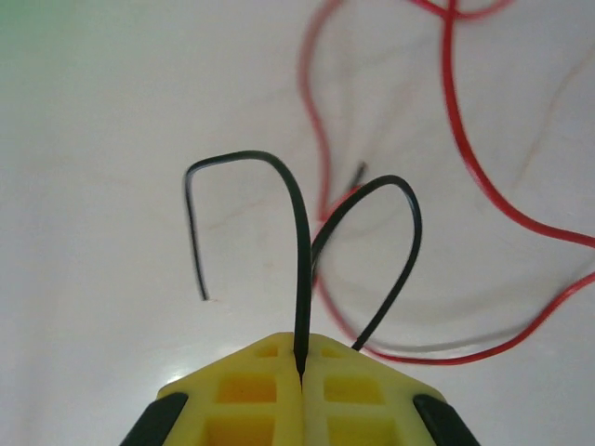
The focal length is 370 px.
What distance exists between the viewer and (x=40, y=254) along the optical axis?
253 millimetres

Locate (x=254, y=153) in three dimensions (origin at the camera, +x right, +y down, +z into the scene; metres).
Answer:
(-0.023, -0.038, 0.200)

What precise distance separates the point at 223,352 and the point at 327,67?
17.2cm

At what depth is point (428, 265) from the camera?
0.595 ft

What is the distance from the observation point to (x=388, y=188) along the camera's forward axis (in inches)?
7.18

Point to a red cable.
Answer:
(465, 158)

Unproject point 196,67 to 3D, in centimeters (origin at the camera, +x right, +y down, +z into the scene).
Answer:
(-5.6, -8.7, 20.4)

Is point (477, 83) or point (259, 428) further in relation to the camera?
point (477, 83)

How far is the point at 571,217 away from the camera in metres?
0.162

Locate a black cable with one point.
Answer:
[299, 242]

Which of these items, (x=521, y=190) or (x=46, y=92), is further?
(x=46, y=92)

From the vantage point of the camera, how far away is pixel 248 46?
0.194 meters

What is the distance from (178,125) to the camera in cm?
21.1

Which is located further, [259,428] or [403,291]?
[403,291]

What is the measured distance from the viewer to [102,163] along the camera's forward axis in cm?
22.9

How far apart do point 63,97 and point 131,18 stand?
0.226 feet

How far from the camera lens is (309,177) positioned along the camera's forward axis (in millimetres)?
193

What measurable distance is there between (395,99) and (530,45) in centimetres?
6.0

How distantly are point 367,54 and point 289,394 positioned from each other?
0.538 ft
